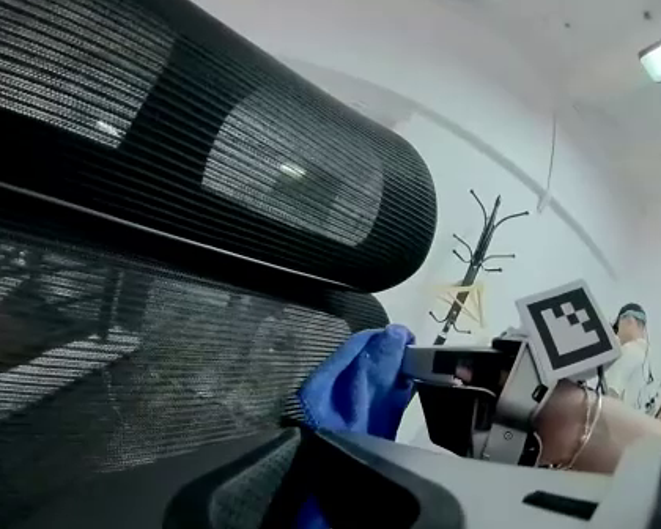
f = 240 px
<question>Please identify which of the spot at column 524, row 281 and the spot at column 142, row 181 is nearest the camera.</question>
<answer>spot at column 142, row 181</answer>
<question>What is the direct line distance between the spot at column 375, row 218 and the spot at column 246, row 169 in inches?</question>
<answer>3.7</answer>
<question>what depth is the spot at column 155, row 232 at
[inches]</question>
<answer>3.7</answer>
<question>How far are the spot at column 128, row 460 and the spot at column 524, row 281 from each other in inches?</question>
<answer>74.6</answer>
<question>What's the distance to the spot at column 128, row 460 from the camera position in inches?</question>
<answer>3.2</answer>
<question>camera to the spot at column 246, row 169 distance pls
[inches]</question>
<answer>4.9</answer>
<question>The spot at column 499, row 443 — depth in inches?</question>
<answer>5.2</answer>
<question>Could you work out the distance between the spot at column 142, row 181 and the spot at column 499, row 443 in inches?</question>
<answer>10.9</answer>
